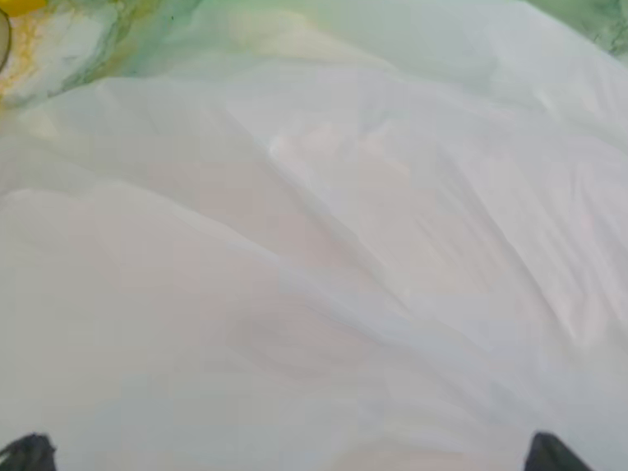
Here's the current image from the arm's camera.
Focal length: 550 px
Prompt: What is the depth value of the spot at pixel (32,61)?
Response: about 29.9 cm

